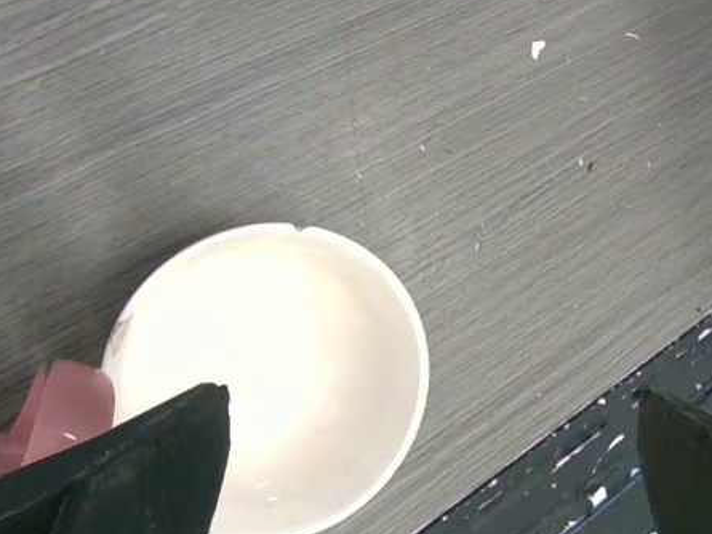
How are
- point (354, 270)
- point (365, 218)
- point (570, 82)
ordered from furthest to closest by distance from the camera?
point (570, 82), point (365, 218), point (354, 270)

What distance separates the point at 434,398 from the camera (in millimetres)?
340

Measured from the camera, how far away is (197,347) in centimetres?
28.3

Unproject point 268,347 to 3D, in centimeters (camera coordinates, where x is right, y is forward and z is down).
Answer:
(-3.6, 29.4, 3.4)

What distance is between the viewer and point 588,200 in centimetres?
36.5

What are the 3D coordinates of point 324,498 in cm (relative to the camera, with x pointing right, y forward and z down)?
(-1.2, 26.3, 8.9)

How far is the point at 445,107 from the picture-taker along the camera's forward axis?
12.97 inches

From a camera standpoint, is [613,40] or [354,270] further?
[613,40]

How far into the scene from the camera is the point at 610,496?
38.7 cm

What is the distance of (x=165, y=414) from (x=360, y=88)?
8.69 inches

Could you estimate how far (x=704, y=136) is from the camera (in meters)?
0.393

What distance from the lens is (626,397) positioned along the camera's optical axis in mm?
388

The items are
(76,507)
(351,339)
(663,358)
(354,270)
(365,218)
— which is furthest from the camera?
(663,358)

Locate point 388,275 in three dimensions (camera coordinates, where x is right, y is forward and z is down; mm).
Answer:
(12, 255, 3)

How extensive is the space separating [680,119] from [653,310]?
0.368 ft

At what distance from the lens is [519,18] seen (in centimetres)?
34.0

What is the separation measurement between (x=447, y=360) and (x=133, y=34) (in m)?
0.196

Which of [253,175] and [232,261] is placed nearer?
[232,261]

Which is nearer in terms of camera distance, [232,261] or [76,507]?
[76,507]

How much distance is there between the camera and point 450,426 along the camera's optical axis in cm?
34.5

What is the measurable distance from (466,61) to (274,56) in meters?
0.092

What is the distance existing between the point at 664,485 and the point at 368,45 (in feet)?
0.793

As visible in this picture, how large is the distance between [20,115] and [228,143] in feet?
0.241
